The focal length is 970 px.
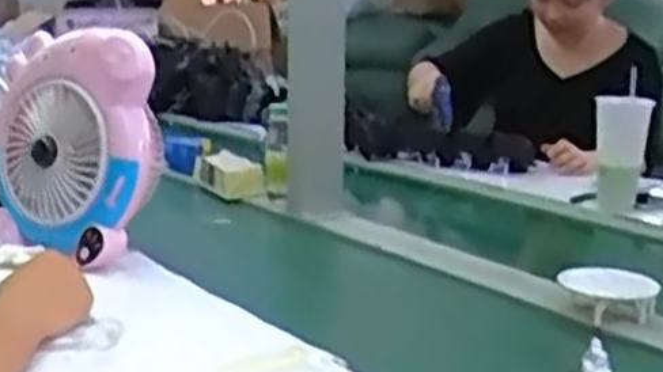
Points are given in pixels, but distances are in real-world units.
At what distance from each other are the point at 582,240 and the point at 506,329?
46.0cm

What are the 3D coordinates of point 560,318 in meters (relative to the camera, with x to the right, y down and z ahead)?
(0.243, 0.141, 1.043)

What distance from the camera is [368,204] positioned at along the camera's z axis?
2.01 m

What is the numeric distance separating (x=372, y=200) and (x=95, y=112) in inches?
34.92

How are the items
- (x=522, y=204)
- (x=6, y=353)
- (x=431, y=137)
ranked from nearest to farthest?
(x=6, y=353)
(x=522, y=204)
(x=431, y=137)

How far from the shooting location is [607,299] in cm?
103.5

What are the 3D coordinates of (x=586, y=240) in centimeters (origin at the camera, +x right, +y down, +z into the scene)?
(38.7, 8.4, 149.3)

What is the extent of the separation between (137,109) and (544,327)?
54.8cm

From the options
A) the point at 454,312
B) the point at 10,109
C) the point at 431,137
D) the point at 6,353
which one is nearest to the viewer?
the point at 6,353

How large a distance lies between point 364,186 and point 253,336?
107.6 centimetres

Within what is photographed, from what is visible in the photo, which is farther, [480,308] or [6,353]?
[480,308]

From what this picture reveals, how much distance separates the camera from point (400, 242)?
1334mm

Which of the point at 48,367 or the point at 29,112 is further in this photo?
the point at 29,112

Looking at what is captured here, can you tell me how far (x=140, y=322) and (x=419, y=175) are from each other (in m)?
0.95

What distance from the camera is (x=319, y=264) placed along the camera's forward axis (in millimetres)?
1481

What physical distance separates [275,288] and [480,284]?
1.544ft

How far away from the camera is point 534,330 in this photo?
1051 mm

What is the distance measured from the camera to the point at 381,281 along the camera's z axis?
4.380ft

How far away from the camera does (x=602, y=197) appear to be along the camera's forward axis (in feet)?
4.93

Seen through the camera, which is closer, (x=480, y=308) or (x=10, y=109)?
(x=480, y=308)

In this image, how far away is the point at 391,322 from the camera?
1.29 metres

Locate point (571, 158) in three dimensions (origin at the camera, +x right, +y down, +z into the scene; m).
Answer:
(0.438, -0.051, 1.788)

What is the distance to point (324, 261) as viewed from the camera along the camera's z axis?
1.47 meters
